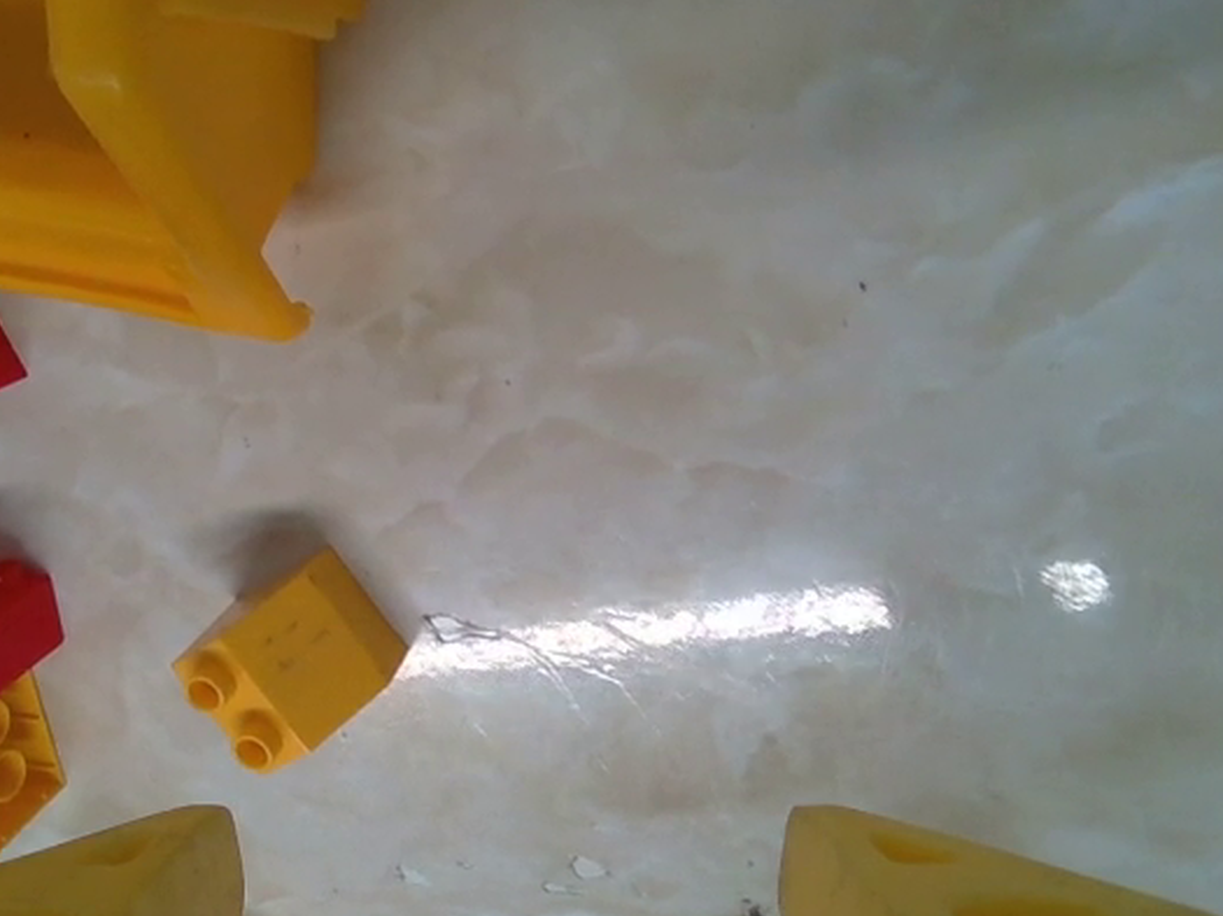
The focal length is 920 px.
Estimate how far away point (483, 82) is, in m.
0.161
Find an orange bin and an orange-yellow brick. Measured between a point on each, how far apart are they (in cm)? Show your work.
Orange bin: at (52, 115), depth ≈ 17.9 cm
Orange-yellow brick: at (290, 663), depth ≈ 19.2 cm
Offset across the image ≈ 11.8 cm
Depth offset = 19.2 - 17.9 = 1.3 cm
Straight-line distance = √(offset across the image² + depth offset²) = √(11.8² + 1.3²) = 11.9 cm
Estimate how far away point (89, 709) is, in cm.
24.3
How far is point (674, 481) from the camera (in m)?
0.182
